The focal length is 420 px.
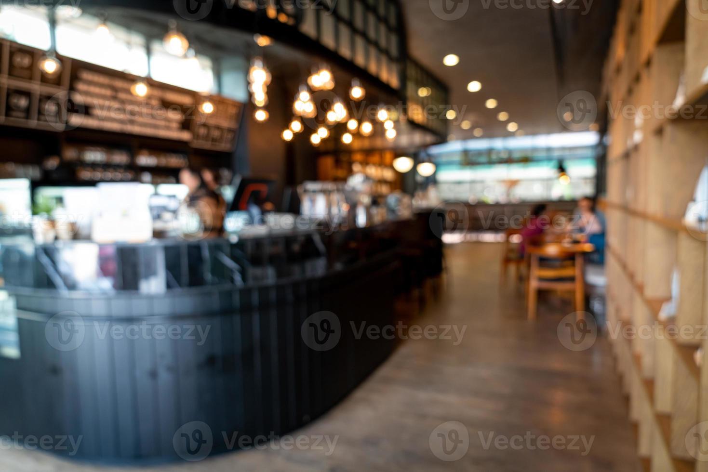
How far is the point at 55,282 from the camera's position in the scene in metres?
2.47

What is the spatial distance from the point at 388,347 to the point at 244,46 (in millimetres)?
4117

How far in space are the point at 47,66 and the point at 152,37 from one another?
2.43m

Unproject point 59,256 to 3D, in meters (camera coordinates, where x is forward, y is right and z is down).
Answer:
(2.46, -1.72, 0.12)

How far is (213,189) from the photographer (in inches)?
141

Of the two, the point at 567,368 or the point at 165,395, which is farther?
the point at 567,368

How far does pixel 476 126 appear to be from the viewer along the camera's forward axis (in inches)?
561

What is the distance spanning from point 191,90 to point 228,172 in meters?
1.38

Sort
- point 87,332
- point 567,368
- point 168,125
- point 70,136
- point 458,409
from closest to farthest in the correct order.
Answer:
point 87,332 < point 458,409 < point 567,368 < point 70,136 < point 168,125

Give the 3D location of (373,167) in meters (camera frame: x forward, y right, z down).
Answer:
(11.60, 0.53, -1.88)

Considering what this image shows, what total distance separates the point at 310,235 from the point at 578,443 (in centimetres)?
211

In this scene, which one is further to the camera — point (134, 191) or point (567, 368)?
point (567, 368)

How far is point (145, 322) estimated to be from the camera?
7.93 feet

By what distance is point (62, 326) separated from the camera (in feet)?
8.18

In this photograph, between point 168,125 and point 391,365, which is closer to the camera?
point 391,365

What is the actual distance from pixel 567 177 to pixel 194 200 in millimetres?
11751

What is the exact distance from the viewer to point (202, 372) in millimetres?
2510

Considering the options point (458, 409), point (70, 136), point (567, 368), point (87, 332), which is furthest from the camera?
point (70, 136)

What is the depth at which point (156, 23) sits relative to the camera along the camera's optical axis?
5.07 m

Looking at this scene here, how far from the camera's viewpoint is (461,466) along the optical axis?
2.34 meters

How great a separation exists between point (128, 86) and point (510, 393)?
5.63 m

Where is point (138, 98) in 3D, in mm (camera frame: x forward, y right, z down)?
(5512, -2827, -1805)

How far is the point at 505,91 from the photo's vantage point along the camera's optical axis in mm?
9945
